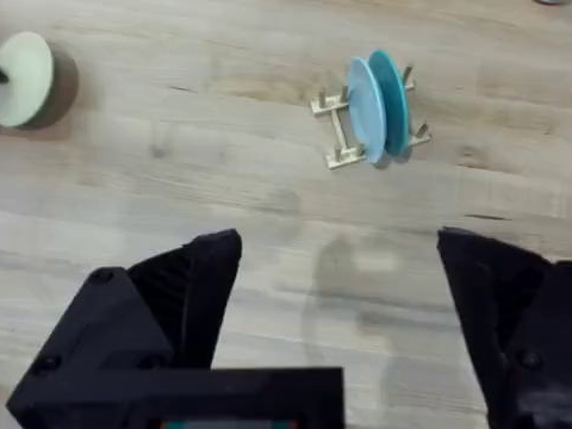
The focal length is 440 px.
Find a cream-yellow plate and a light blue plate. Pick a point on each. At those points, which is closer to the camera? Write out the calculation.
Cream-yellow plate: at (17, 99), depth ≈ 51.5 cm
Light blue plate: at (367, 103), depth ≈ 46.0 cm
Comparison: 46.0 < 51.5
Closer to the camera: light blue plate
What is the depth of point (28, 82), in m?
0.514
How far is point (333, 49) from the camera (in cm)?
54.4
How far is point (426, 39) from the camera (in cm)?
54.6
